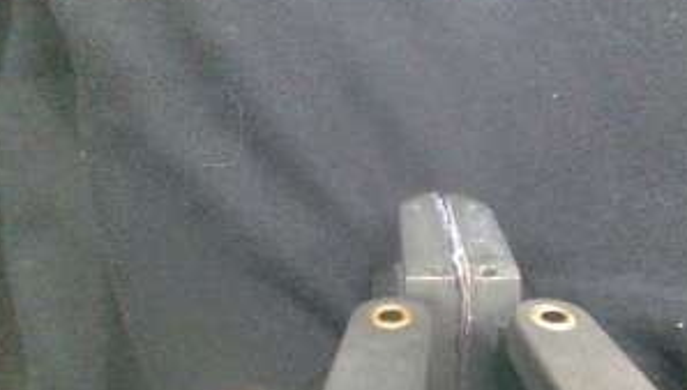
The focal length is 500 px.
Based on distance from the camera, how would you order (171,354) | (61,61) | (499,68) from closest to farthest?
(171,354)
(499,68)
(61,61)

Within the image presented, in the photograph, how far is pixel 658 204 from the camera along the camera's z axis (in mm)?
160

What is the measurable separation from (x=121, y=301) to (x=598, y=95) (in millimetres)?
181

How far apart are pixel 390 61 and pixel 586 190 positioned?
8.6 cm

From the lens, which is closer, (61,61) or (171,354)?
(171,354)

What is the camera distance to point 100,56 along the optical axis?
19.4 centimetres

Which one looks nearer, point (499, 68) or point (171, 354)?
point (171, 354)

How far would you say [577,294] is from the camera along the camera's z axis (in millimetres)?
153

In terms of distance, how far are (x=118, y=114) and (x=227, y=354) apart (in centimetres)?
9.7

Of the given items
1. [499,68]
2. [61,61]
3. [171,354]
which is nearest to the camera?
[171,354]

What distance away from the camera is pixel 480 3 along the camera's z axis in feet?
0.630

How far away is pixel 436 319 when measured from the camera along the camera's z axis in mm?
86

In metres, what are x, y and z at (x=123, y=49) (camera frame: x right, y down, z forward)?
(-0.081, -0.054, 0.195)

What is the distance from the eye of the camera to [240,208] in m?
0.176

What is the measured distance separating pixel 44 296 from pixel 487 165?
0.156m

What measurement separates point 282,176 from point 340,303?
0.050 m

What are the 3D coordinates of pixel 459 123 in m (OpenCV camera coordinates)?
(0.043, -0.026, 0.179)

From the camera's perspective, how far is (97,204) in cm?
18.6

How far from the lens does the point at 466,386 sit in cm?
8.7

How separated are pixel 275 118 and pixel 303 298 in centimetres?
6.5

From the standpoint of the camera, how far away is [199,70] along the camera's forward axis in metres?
0.191

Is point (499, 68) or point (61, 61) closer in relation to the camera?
point (499, 68)

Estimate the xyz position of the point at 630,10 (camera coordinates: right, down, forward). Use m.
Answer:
(0.109, -0.071, 0.181)
